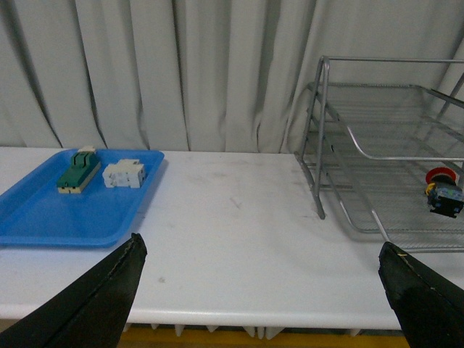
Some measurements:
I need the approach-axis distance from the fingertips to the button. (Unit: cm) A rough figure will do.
25 centimetres
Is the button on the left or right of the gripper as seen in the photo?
Right
